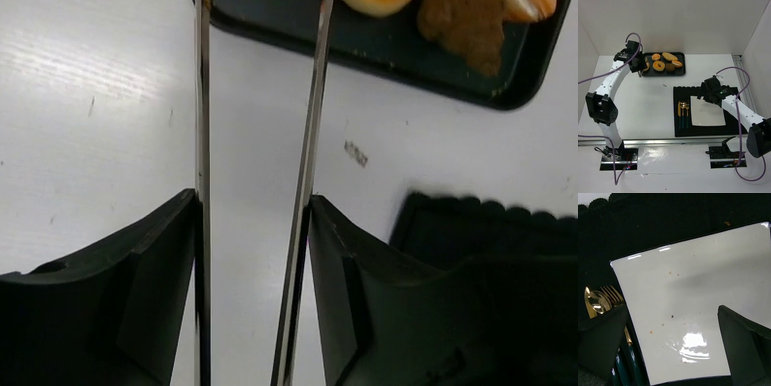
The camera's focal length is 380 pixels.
Q: how far are the fingertips from the black tray at 277,12? Roughly 0.223 m.
